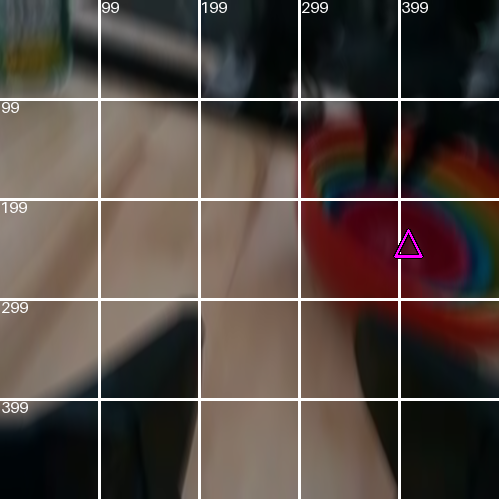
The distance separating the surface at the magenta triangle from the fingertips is thirty-five centimetres.
